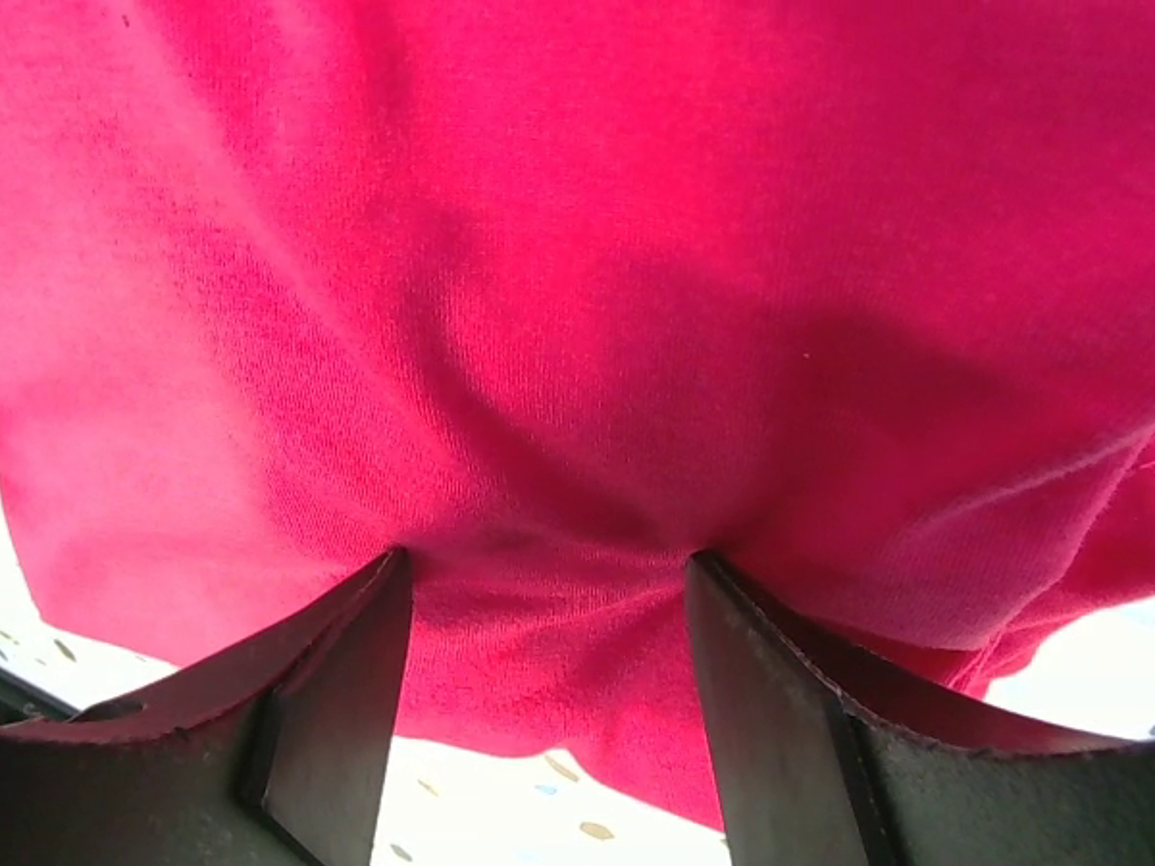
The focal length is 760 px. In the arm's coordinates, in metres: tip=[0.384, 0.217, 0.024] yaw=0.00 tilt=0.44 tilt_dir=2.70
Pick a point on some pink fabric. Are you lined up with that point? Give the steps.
Pink fabric: pixel (553, 297)
Going straight down, the gripper lands at: (547, 564)
Gap right in the picture: about 0.003 m
Gap up in the picture: about 0.059 m
Picture right, in the arm's axes = (cos(yaw), sin(yaw)) = (cos(0.00), sin(0.00)) = (1.000, 0.000)
Picture up, in the arm's axes = (-sin(yaw), cos(yaw)) = (0.000, 1.000)
Move = gap right * picture right + gap up * picture up = 0.003 * (1.000, 0.000) + 0.059 * (0.000, 1.000) = (0.003, 0.059) m
Target = tip + move = (0.384, 0.217) + (0.003, 0.059) = (0.387, 0.276) m
Length of the move = sqrt(0.003^2 + 0.059^2) = 0.059 m
Lined up (within 0.02 m)? 0.059 >= 0.02, so no
